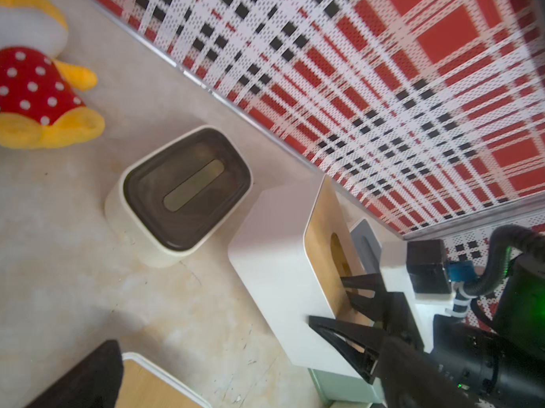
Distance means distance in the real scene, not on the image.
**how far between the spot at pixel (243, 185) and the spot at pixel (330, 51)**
11.7 inches

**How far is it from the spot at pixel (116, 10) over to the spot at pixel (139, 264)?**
16.6 inches

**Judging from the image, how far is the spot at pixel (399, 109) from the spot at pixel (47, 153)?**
24.9 inches

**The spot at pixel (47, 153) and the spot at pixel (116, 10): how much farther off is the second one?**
6.0 inches

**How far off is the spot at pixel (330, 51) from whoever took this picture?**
19.8 inches

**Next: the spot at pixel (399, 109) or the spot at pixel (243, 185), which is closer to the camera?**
the spot at pixel (243, 185)

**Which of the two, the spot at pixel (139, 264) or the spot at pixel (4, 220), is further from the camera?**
the spot at pixel (139, 264)

